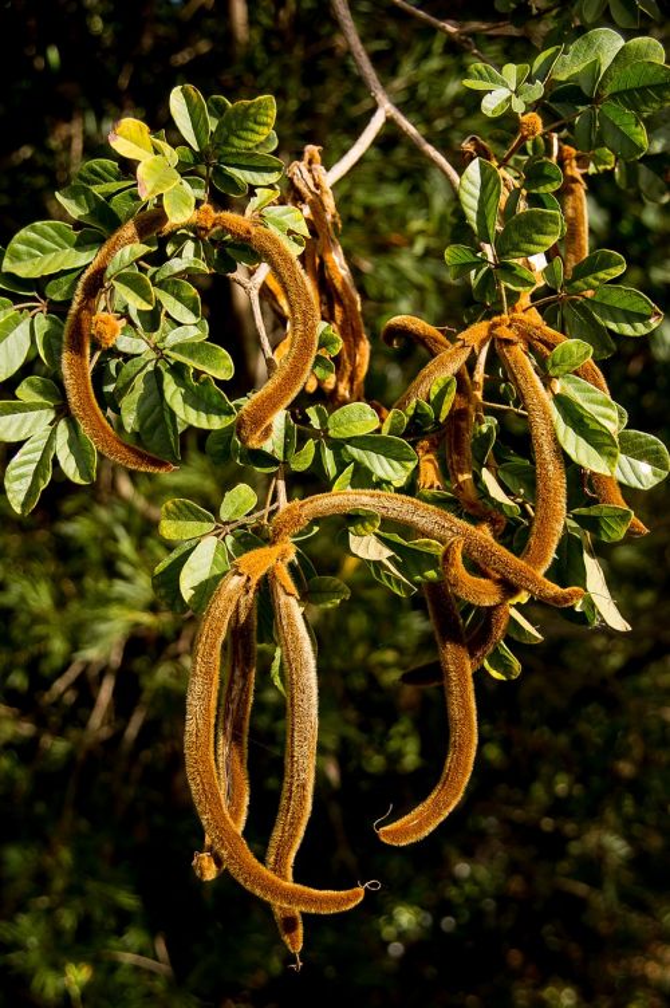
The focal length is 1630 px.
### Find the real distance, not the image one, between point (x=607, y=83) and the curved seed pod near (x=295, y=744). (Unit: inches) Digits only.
15.5

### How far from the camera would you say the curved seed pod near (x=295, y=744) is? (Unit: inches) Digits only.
27.0

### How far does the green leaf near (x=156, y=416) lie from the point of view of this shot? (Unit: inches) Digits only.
30.0

